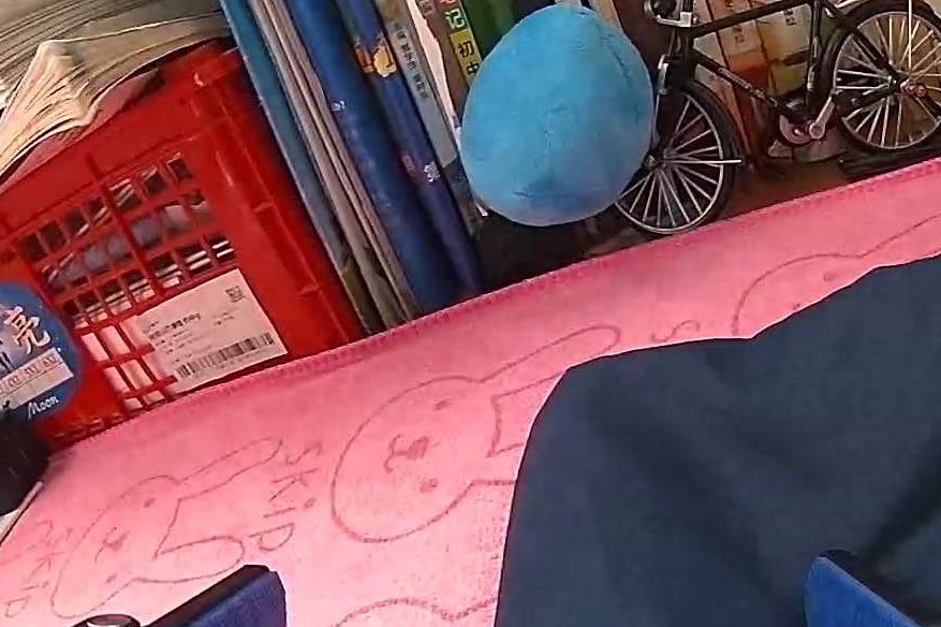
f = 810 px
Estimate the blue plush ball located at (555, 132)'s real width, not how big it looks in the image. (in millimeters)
63 millimeters
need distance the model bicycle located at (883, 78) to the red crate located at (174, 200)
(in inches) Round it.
11 inches
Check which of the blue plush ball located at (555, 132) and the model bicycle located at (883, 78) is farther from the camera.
the model bicycle
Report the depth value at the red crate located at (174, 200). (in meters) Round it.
0.28 meters
